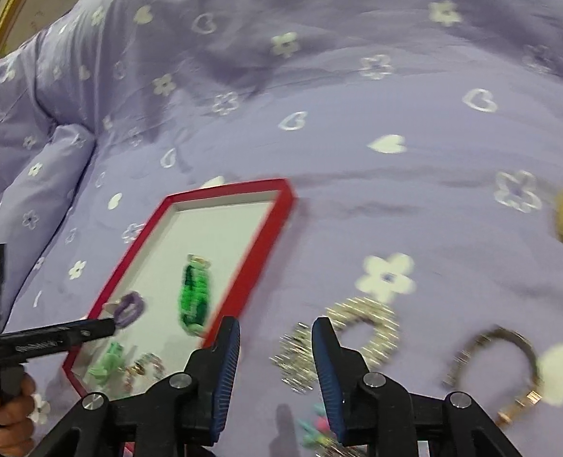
Measured from the camera, the closer of the spot at (165, 126) and the spot at (184, 29) is the spot at (184, 29).
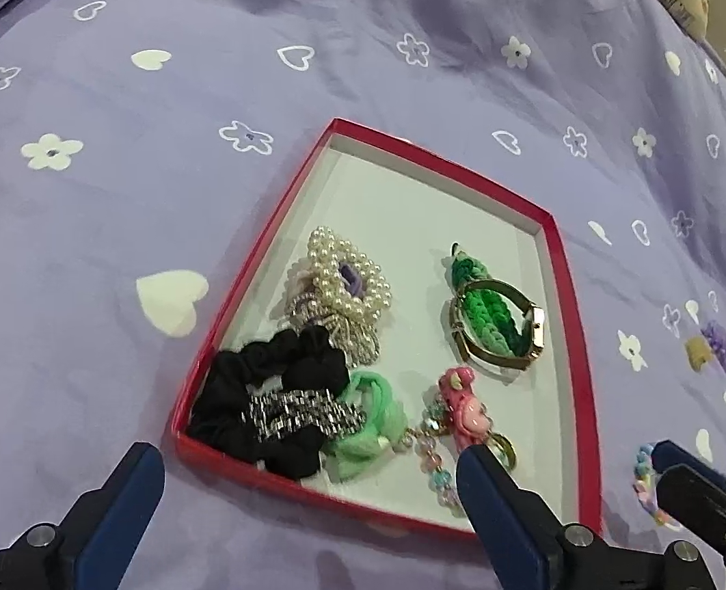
Measured from the camera, the closer of the spot at (113, 210) and the spot at (247, 397) is the spot at (247, 397).
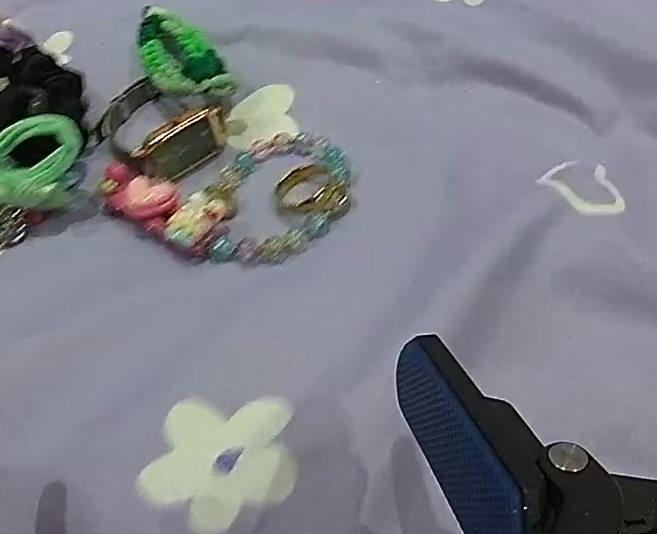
Measured from the camera, the closer of the spot at (314, 296) and the spot at (444, 17) is the spot at (314, 296).
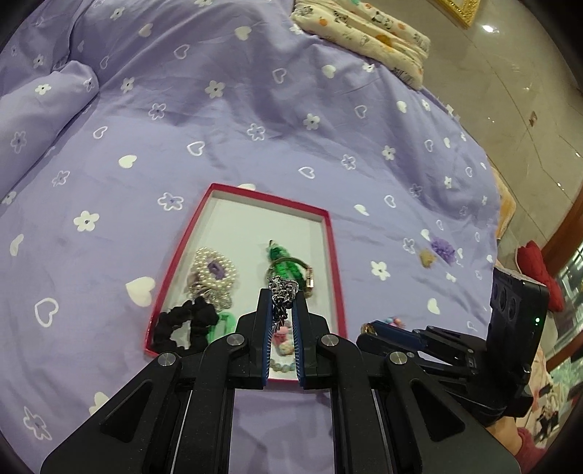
Measured from the camera, the closer of the spot at (281, 229) and the spot at (136, 369) is the spot at (136, 369).
